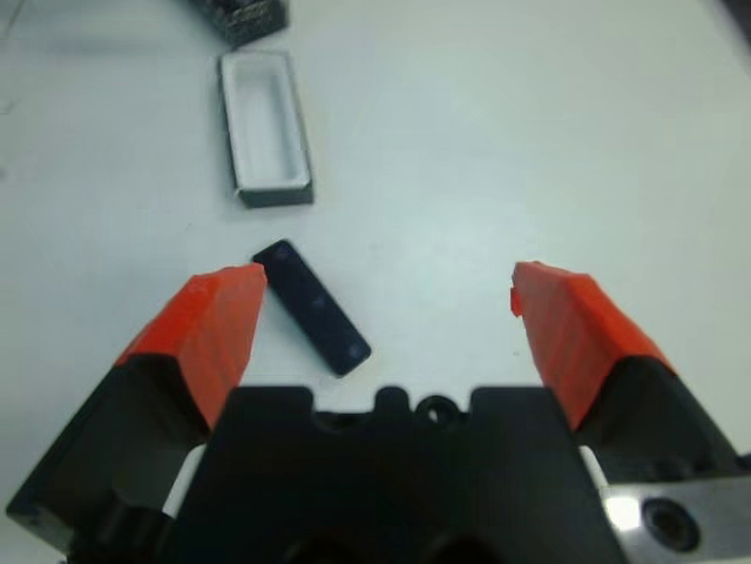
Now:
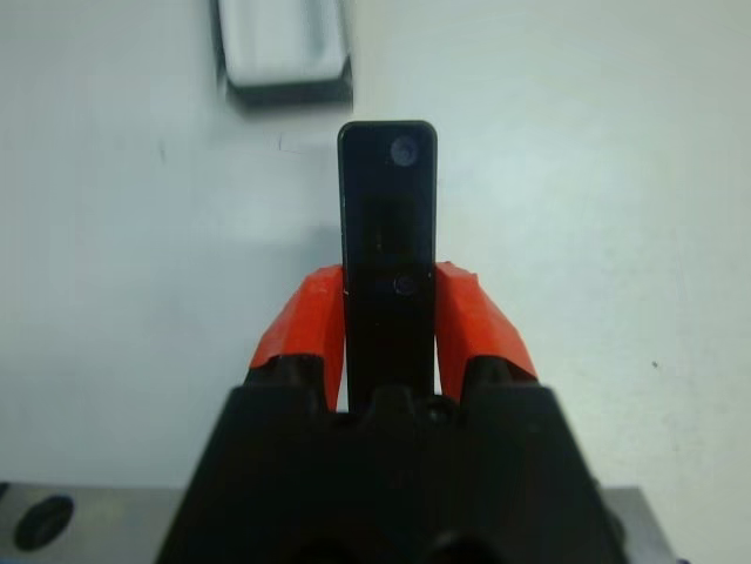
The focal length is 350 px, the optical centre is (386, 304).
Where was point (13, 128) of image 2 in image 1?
[74, 208]
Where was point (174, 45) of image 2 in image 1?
[196, 163]
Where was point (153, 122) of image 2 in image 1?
[179, 209]
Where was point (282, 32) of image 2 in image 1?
[271, 162]
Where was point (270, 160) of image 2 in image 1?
[258, 234]
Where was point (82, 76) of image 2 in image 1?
[130, 178]
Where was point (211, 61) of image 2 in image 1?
[221, 174]
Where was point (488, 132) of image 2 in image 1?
[399, 219]
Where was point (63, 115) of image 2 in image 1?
[114, 202]
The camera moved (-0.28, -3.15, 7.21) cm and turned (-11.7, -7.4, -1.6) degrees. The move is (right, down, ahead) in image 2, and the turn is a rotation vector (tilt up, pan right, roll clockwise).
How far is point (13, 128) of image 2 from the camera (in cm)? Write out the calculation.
Same point in image 1: (74, 208)
Lens distortion: too large to triangulate
Depth by eye ≈ 13.4 cm
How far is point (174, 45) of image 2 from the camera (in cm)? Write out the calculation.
Same point in image 1: (196, 163)
Lens distortion: small
Without the rotation = (196, 163) rotated by (11.7, 7.4, 1.6) degrees = (239, 78)
Parallax in x = 239 - 174 = 65 px
Pixels from centre = 239 - 386 = -147 px
Depth = (focal length × move right - pixels from centre × move ahead) / parallax = (350 × (-0.28) - (-147) × 7.21) / 65 = (-98 - (-1059.87)) / 65 = 961.87 / 65 = 14.8 cm
